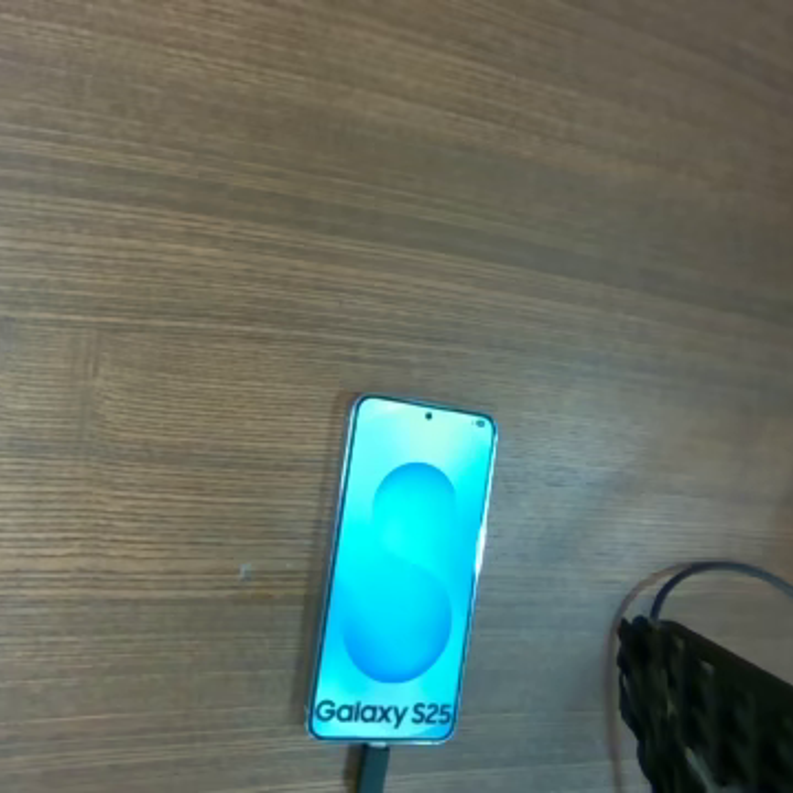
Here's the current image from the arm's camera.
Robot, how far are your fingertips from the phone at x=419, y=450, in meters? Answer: Something like 0.220m.
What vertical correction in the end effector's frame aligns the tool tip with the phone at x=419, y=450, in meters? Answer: Move the gripper 0.084m down.
